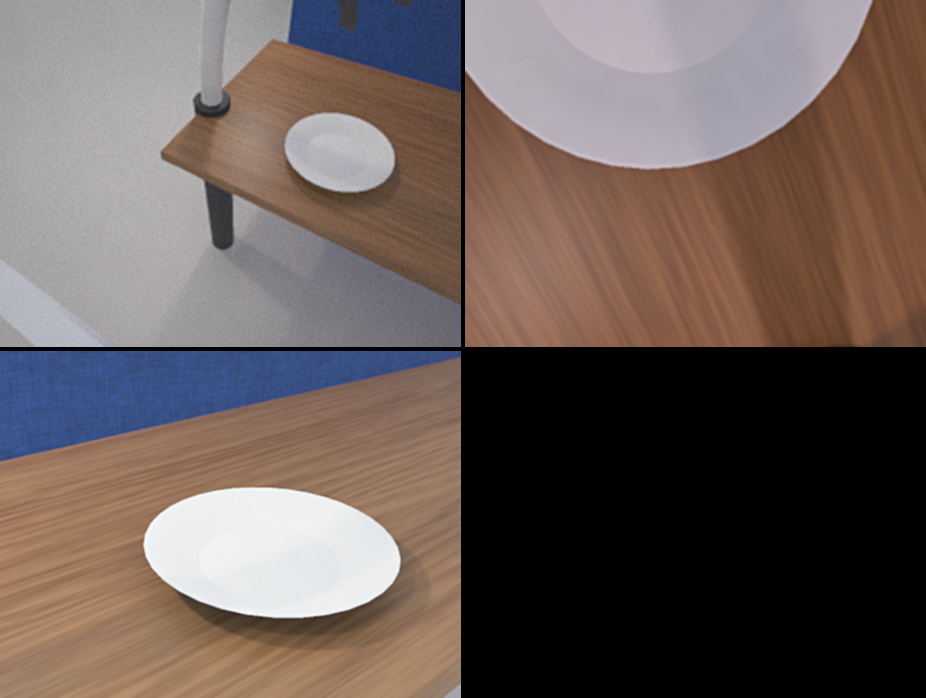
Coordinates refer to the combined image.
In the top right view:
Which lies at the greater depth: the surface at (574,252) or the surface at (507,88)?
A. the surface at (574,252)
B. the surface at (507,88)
A
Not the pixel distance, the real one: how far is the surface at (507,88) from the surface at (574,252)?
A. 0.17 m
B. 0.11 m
B
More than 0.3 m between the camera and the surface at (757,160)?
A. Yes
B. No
A
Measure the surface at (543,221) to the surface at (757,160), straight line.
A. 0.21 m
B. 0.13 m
B
